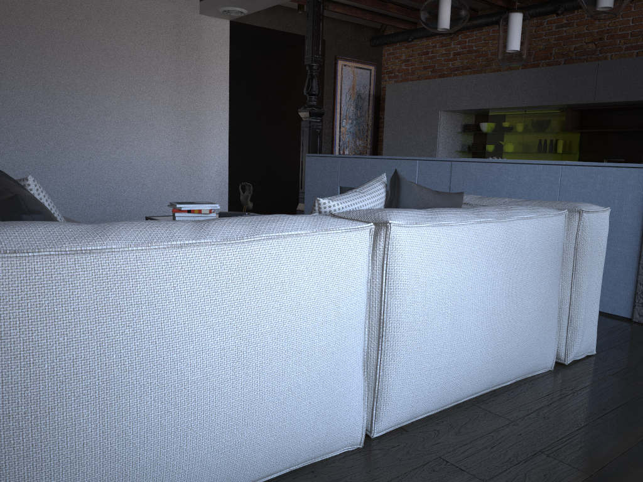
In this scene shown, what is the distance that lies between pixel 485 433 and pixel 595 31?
5.68 meters

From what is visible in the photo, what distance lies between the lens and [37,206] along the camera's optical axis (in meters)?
1.48

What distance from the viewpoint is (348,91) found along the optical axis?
26.3 ft

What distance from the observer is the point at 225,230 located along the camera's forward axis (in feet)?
4.25

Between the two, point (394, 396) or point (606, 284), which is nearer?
point (394, 396)

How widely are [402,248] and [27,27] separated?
5.39 m

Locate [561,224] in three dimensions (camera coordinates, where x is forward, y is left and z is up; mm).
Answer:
(2146, -923, 78)

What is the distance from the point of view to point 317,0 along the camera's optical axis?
5207 mm

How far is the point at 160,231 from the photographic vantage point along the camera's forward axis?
1.20 meters

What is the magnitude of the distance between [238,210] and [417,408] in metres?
6.65

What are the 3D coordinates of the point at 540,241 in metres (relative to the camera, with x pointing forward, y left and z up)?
(2.05, -0.81, 0.01)

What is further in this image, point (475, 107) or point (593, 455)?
point (475, 107)

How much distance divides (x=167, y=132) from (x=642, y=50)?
5136mm

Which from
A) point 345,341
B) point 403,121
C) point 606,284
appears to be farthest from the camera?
point 403,121

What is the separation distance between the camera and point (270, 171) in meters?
8.98

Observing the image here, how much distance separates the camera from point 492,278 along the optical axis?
184cm

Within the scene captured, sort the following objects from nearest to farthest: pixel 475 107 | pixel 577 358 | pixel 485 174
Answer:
pixel 577 358, pixel 485 174, pixel 475 107

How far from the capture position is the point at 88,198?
6.03 metres

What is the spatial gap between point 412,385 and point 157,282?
34.7 inches

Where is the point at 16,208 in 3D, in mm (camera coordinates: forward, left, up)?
(1443, 791, 93)

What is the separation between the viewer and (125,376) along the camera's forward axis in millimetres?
1086

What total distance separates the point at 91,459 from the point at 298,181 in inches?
295
